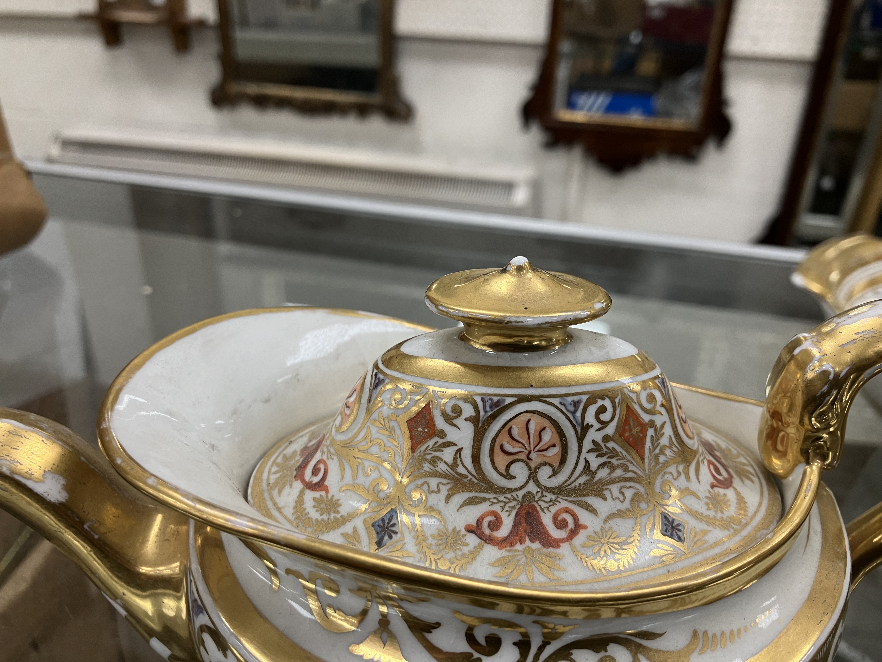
the teapot lid at [523, 451] tip-to-tip length: 103 mm
camera depth of the teapot lid at [523, 451]: 173 mm
